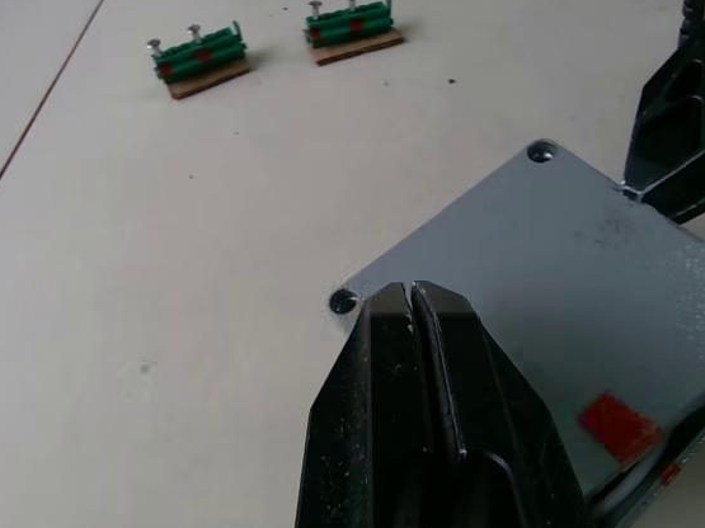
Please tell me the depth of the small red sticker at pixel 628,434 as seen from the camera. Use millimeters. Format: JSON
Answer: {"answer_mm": 95}
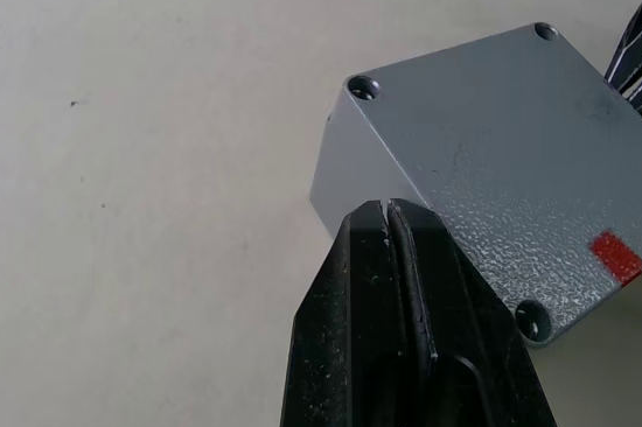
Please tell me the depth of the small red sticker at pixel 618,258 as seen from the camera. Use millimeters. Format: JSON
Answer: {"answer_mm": 100}
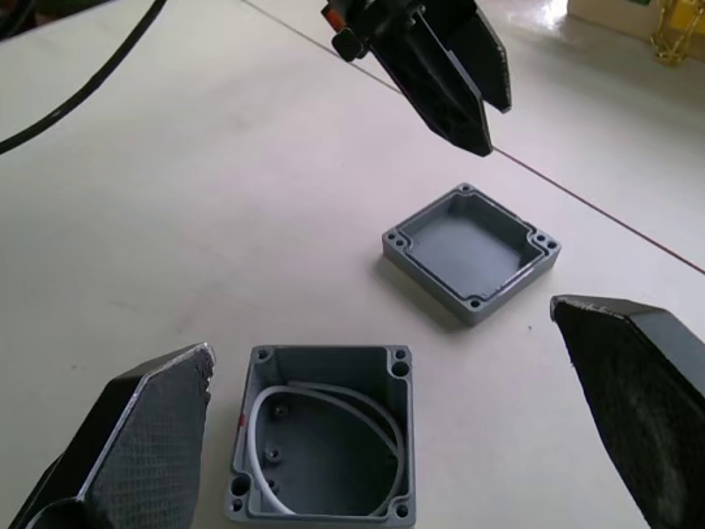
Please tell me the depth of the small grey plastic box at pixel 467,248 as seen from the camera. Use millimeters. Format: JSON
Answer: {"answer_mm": 302}
